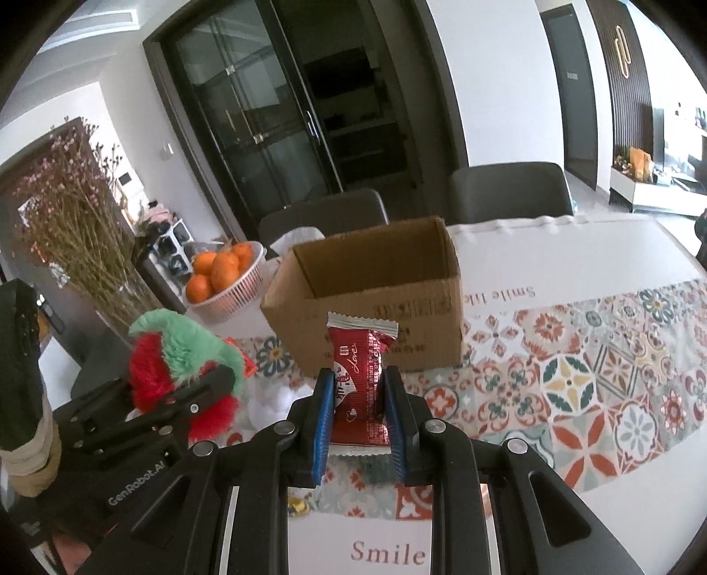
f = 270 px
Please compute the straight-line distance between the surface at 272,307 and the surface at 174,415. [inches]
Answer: 8 inches
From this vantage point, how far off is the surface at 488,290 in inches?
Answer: 17 inches
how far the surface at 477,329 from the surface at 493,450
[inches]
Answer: 14 inches
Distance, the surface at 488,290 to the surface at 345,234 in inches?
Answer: 10 inches
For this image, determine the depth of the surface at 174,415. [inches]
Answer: 4 inches
